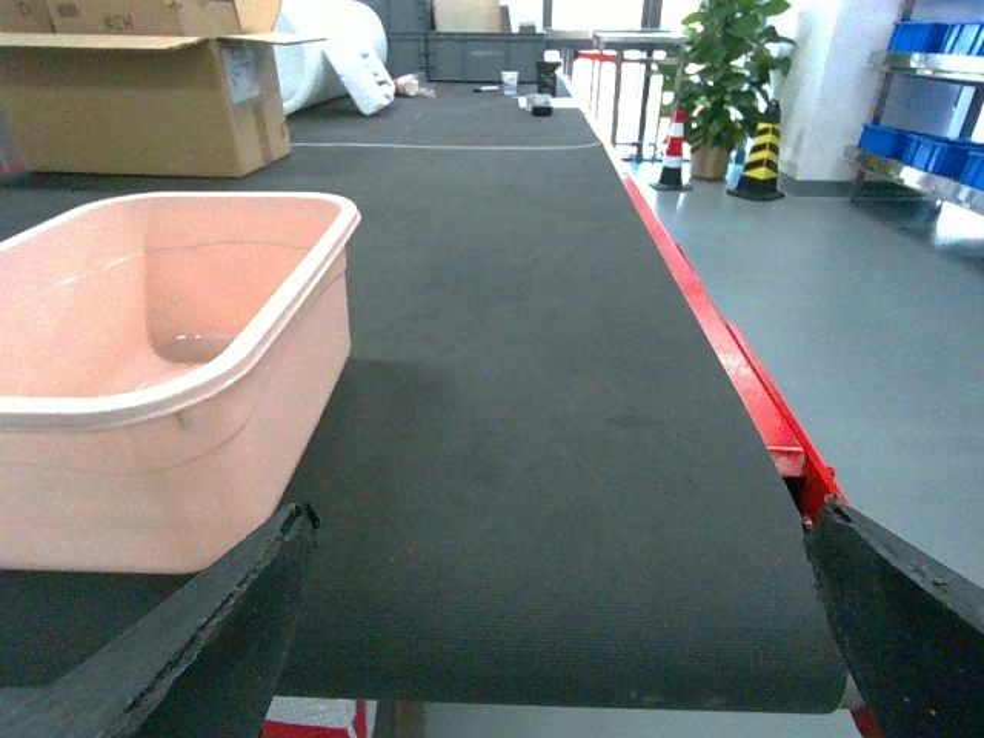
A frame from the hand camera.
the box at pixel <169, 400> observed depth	265 mm
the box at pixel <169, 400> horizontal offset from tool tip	left by 154 mm
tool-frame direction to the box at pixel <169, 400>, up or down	down
